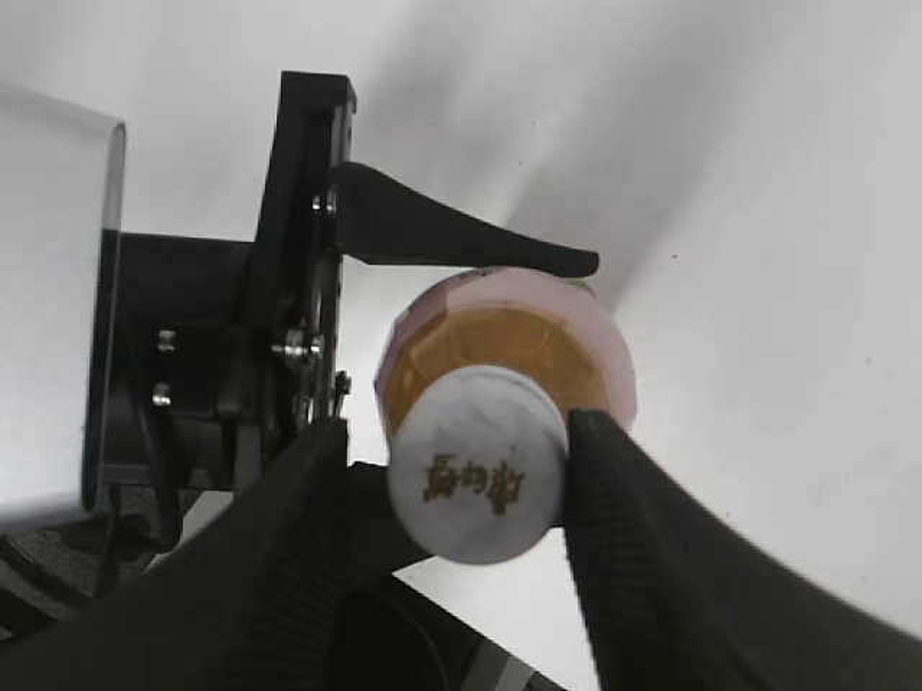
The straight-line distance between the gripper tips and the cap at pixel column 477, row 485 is 0.5 in.
